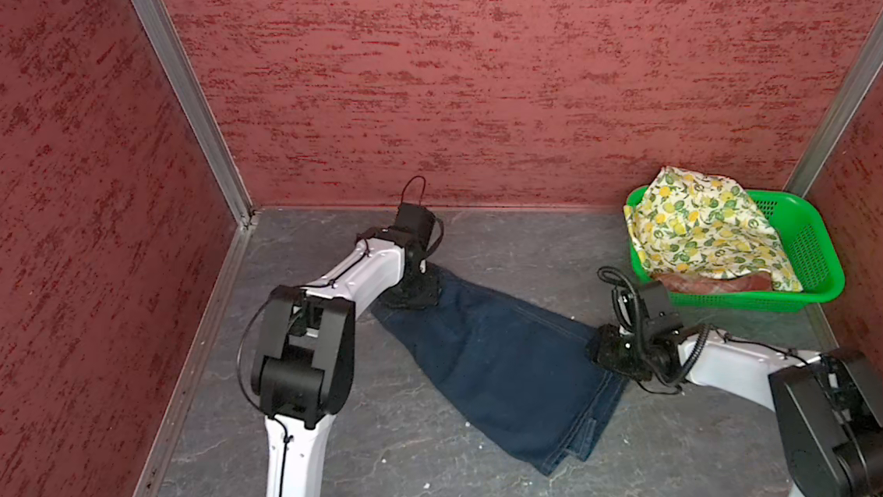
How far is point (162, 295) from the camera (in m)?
0.972
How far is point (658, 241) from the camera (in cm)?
114.4
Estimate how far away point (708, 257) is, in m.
1.074
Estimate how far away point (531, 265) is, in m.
1.147
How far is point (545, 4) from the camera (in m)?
0.911
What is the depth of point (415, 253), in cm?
81.9
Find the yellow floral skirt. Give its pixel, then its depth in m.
(690, 225), 1.148 m
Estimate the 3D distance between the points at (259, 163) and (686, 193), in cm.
88.1
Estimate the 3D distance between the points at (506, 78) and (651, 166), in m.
0.369
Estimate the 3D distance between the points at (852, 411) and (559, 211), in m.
0.784
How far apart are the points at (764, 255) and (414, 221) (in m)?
0.649
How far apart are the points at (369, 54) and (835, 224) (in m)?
0.940
